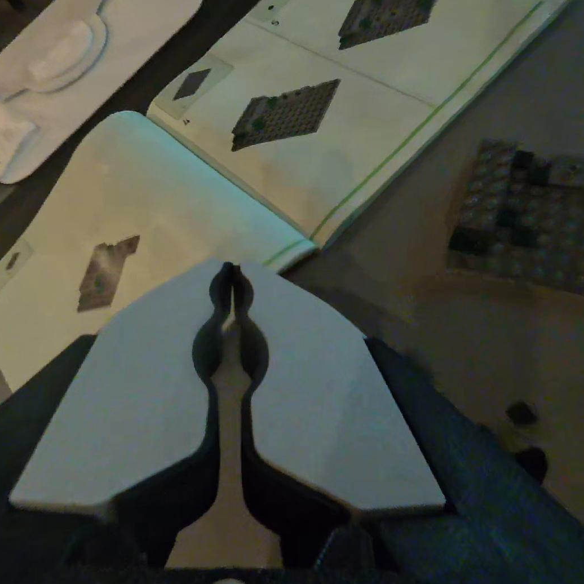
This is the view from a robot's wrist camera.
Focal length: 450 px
Where along the depth axis is pixel (498, 31), counting from the camera? A rough figure will do.

27 cm

Tell me the distance from the viewpoint to pixel (336, 63). A rough figure will do.

29 cm

What's the camera depth reading for pixel (72, 321)? A rough figure will do.

27 cm

How do pixel (56, 543) and pixel (465, 57) compare, which is closer to the camera?

pixel (56, 543)

Checking: how far is pixel (111, 3) from my camera right now? A rough figure will do.

38 cm

